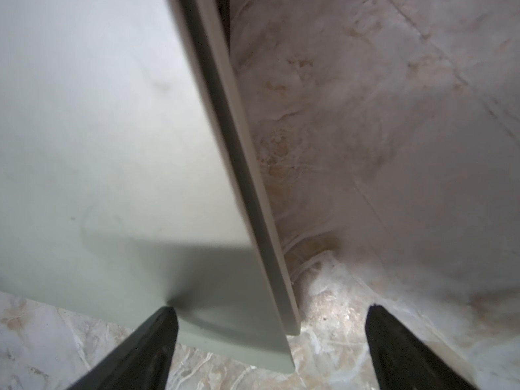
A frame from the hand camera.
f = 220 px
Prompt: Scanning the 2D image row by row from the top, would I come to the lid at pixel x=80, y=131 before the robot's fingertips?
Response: Yes.

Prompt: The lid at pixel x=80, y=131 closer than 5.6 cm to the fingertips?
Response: No.

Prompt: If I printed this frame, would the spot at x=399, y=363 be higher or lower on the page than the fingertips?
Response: Lower.

